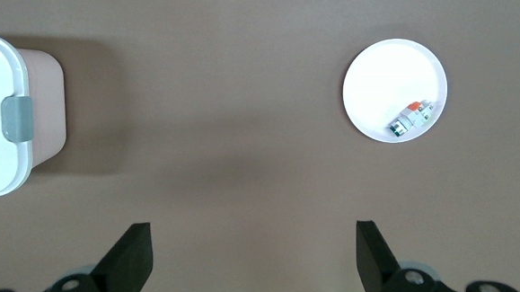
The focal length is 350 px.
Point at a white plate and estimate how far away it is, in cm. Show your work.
Pixel: (397, 73)
Opposite edges: (343, 90), (446, 90)
Span in the image = 446 - 343 = 103 px
Actual span ≈ 18.3 cm
Depth = focal length × actual span / span in the image = 350 × 18.3 / 103 = 62.2 cm
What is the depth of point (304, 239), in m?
0.669
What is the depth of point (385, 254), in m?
0.118
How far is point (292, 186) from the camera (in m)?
0.656
